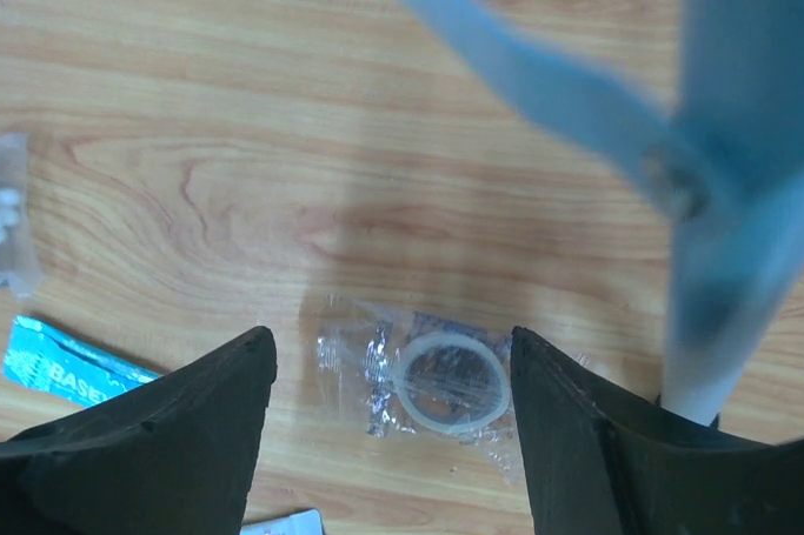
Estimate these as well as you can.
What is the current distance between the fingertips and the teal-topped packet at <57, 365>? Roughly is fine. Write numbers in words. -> twelve centimetres
